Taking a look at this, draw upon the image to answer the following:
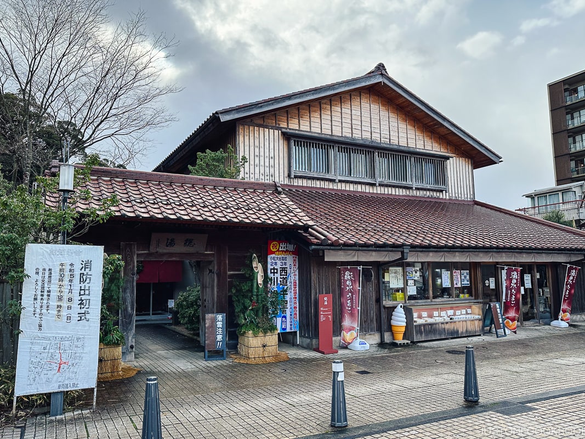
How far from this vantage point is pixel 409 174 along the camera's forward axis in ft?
50.8

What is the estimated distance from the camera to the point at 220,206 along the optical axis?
9763mm

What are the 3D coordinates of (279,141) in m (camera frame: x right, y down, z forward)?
(-0.39, -2.38, 13.25)

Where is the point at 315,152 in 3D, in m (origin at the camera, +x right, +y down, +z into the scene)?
(0.73, -2.13, 13.74)

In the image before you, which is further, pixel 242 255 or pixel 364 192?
pixel 364 192

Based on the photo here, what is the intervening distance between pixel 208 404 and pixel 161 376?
6.93 feet

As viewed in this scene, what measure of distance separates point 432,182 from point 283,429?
12404 mm

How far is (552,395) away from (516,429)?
2062 mm

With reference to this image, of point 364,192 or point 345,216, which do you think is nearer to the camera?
point 345,216

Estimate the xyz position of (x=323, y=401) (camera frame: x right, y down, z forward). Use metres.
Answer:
(0.49, 2.84, 6.76)

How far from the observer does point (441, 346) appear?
446 inches

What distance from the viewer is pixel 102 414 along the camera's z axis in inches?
241

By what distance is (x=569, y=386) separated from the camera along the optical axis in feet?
24.7

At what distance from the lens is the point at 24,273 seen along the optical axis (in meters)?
6.00

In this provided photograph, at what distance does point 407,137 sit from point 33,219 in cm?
1248

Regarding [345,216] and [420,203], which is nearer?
[345,216]

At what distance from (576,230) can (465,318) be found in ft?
22.6

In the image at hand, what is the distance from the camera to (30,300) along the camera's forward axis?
238 inches

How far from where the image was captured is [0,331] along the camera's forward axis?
6.85 metres

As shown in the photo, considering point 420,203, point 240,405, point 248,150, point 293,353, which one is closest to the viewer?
point 240,405

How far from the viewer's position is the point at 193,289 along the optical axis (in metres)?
13.7

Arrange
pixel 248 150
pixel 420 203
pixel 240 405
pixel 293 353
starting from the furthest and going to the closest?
pixel 420 203 → pixel 248 150 → pixel 293 353 → pixel 240 405

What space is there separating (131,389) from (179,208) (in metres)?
3.58
